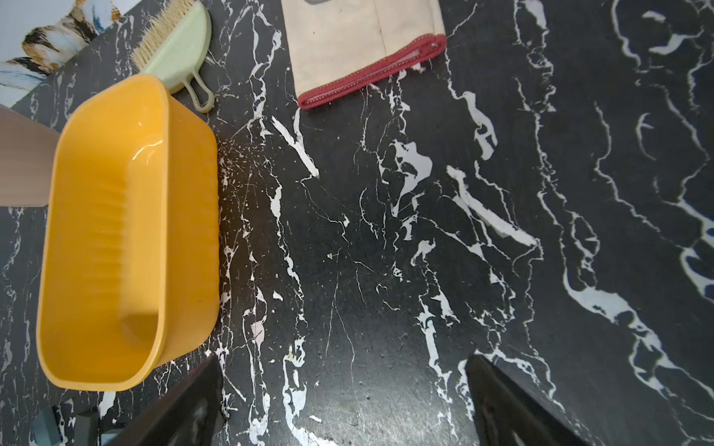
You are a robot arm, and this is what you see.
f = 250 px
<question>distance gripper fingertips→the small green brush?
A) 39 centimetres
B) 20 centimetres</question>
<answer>A)</answer>
